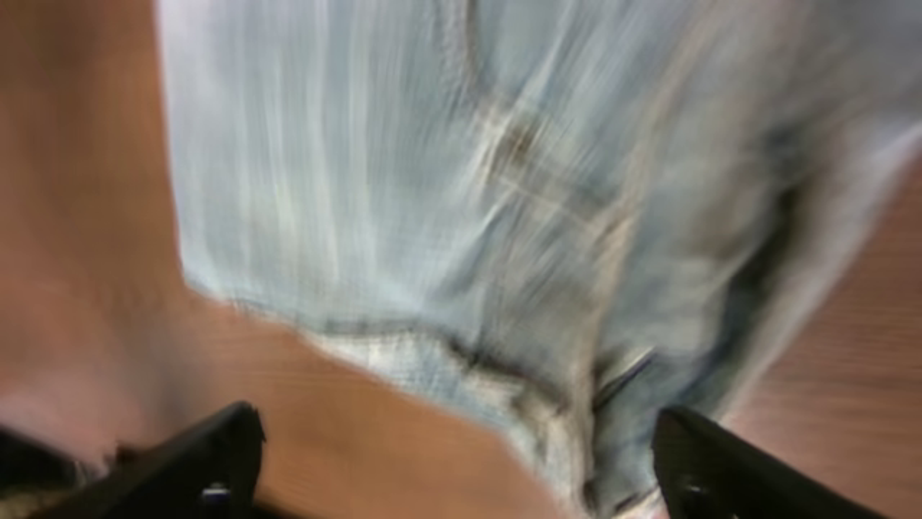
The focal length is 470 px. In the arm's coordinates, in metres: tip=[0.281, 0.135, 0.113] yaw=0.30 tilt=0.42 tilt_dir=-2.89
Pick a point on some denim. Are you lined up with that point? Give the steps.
Denim: pixel (539, 195)
Spot straight below the gripper: (579, 233)
Error right in the image ≈ -0.019 m
Error up in the image ≈ 0.014 m
Image right, in the arm's axes = (cos(yaw), sin(yaw)) = (cos(0.30), sin(0.30)) = (0.955, 0.296)
Image up, in the arm's axes = (-sin(yaw), cos(yaw)) = (-0.296, 0.955)
Move = error right · image right + error up · image up = -0.019 · (0.955, 0.296) + 0.014 · (-0.296, 0.955) = (-0.022, 0.008) m
Goal = tip + move = (0.281, 0.135) + (-0.022, 0.008) = (0.259, 0.143) m
Distance to move = √((-0.022)² + 0.008²) = 0.023 m
Lined up (within 0.02 m)? 0.023 ≥ 0.02, so no
